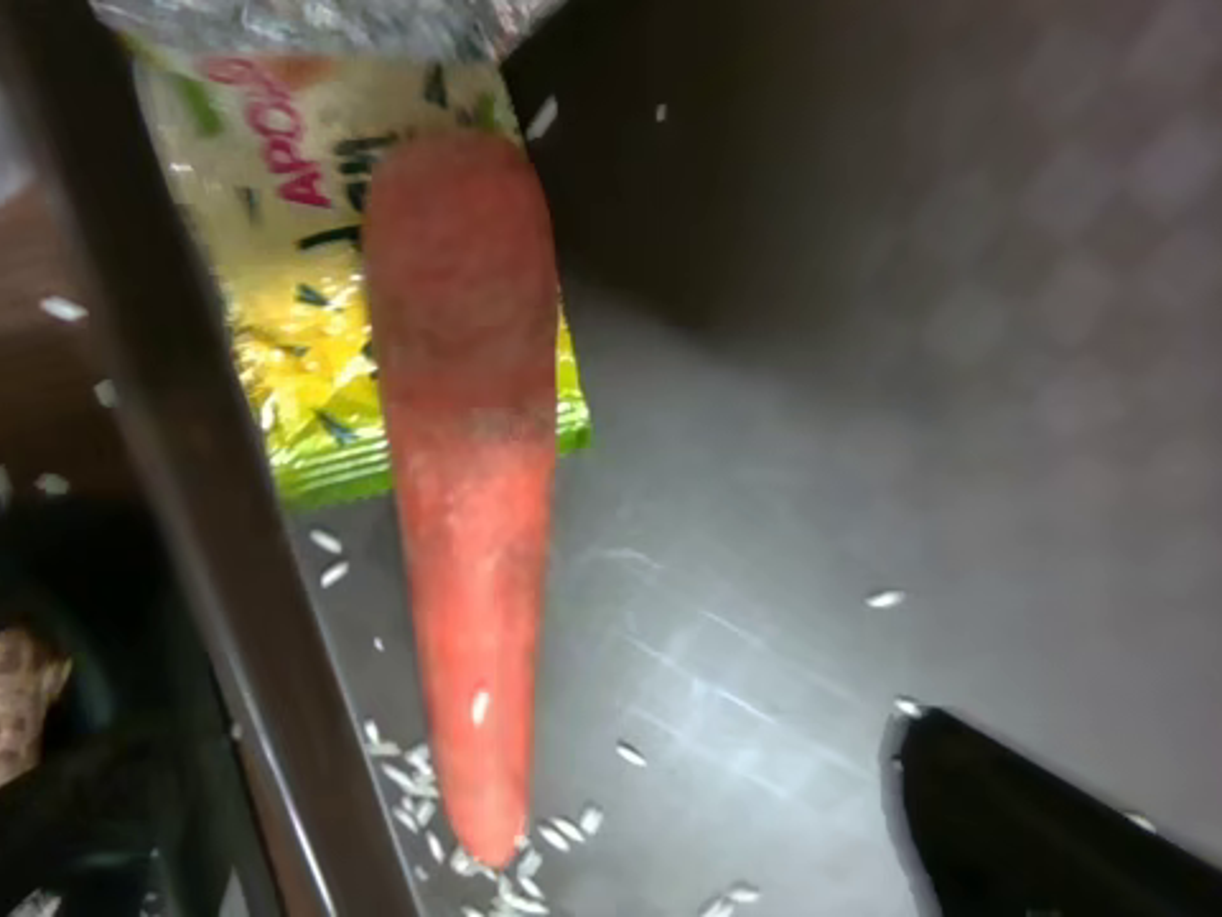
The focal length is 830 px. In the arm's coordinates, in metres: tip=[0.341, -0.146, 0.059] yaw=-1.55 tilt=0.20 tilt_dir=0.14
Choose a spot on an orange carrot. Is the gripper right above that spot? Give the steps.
Orange carrot: pixel (459, 225)
Where the gripper would land: (541, 600)
Gap right in the picture ≈ -0.011 m
Gap up in the picture ≈ 0.058 m
Picture right, in the arm's axes = (cos(yaw), sin(yaw)) = (cos(-1.55), sin(-1.55)) = (0.021, -1.000)
Picture up, in the arm's axes = (-sin(yaw), cos(yaw)) = (1.000, 0.021)
Move = gap right × picture right + gap up × picture up = -0.011 × (0.021, -1.000) + 0.058 × (1.000, 0.021) = (0.058, 0.012) m
Goal = tip + move = (0.341, -0.146) + (0.058, 0.012) = (0.399, -0.134) m
Length of the move = √(0.058² + 0.012²) = 0.059 m
Lined up (within 0.02 m)? 0.059 ≥ 0.02, so no
